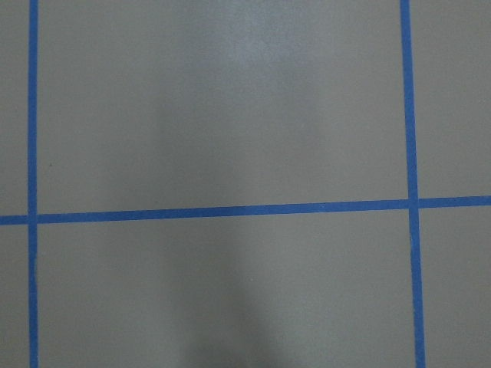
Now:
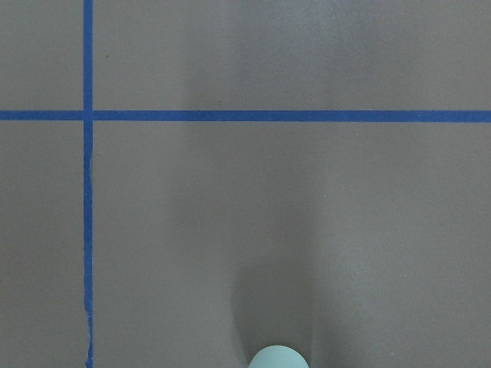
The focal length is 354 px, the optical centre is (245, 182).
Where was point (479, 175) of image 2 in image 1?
[372, 253]
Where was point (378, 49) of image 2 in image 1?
[282, 154]
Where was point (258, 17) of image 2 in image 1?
[183, 130]
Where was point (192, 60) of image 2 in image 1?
[127, 168]
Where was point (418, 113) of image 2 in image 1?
[319, 205]
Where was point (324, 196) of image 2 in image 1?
[249, 279]
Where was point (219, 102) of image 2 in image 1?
[153, 202]
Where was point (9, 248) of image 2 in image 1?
out of view
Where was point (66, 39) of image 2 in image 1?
[10, 152]
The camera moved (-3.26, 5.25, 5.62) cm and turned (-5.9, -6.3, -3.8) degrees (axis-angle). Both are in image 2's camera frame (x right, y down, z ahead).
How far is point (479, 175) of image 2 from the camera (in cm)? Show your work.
In image 1: (372, 253)
Lens distortion: small
Corrected for the turn = (372, 253) rotated by (5.9, 6.3, 3.8) degrees = (411, 228)
Shift in x = 411 − 479 = -68 px
Pixels from centre = 411 − 245 = 166 px
Depth = (focal length × move right − pixels from centre × move ahead) / shift = (354 × (-3.26) − 166 × 5.62) / (-68) = (-1154.04 − 932.92) / (-68) = -2086.96 / (-68) = 30.7 cm
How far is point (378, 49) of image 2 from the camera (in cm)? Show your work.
In image 1: (282, 154)
Lens distortion: small
Corrected for the turn = (282, 154) rotated by (5.9, 6.3, 3.8) degrees = (326, 120)
Shift in y = 120 − 49 = 71 px
Pixels from centre = 120 − 182 = -62 px
Depth = (focal length × move down − pixels from centre × move ahead) / shift = (354 × 5.25 − (-62) × 5.62) / 71 = (1858.5 − (-348.44)) / 71 = 2206.94 / 71 = 31.1 cm
